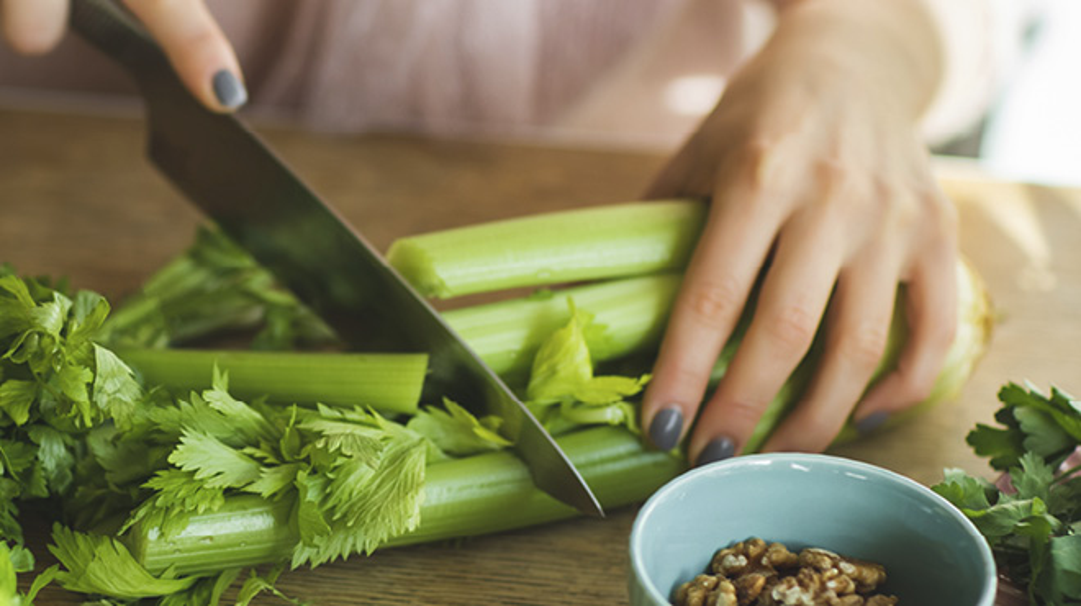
**Question:** Wider than 13 millimetres? I mean the green celery @ [443, 506].
**Answer:** yes

**Question:** Can I get the width of the chopped vegetable @ [551, 249]? Roughly is fine. Tell me briefly.
**Answer:** Around 25 millimetres, I'd say.

**Question:** Of the walnut @ [845, 567] and the chopped vegetable @ [551, 249], which lies nearer to the camera? Tell me briefly.
**Answer:** Should be the walnut.

**Question:** How far back from the lens is the celery leaf @ [107, 567]? Roughly is fine. Tell me briefly.
**Answer:** Looks like 498 millimetres.

**Question:** In this picture, how far from the camera is the green celery @ [443, 506]? Roughly is fine. Tell me briefly.
**Answer:** Maybe 544 millimetres.

